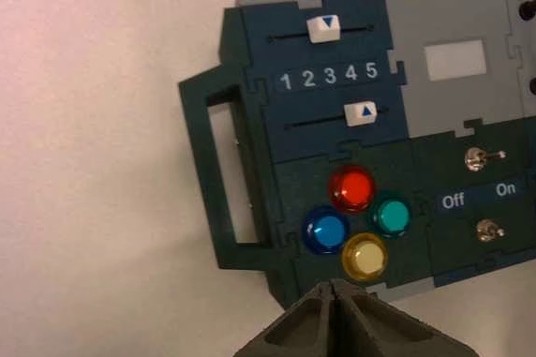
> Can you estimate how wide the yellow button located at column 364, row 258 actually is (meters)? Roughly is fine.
0.03
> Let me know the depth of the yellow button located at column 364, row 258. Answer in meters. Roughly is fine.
0.27
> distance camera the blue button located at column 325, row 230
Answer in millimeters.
261
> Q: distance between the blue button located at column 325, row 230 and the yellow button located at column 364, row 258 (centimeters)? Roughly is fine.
3
